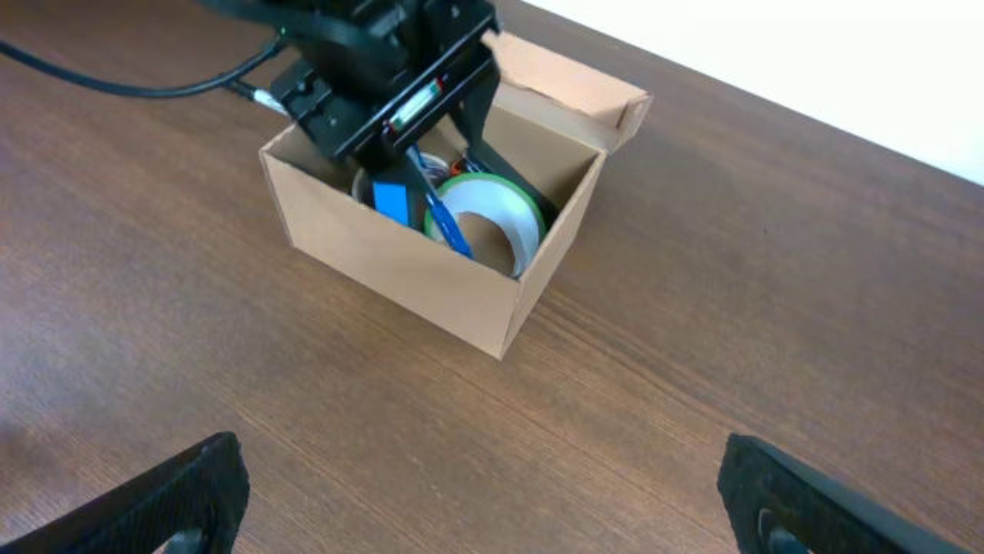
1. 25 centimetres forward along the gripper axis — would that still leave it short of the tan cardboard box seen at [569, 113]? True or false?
True.
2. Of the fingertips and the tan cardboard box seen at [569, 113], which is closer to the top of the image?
The tan cardboard box seen at [569, 113] is nearer the top of the image than the fingertips.
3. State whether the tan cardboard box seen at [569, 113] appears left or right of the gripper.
Should be right.
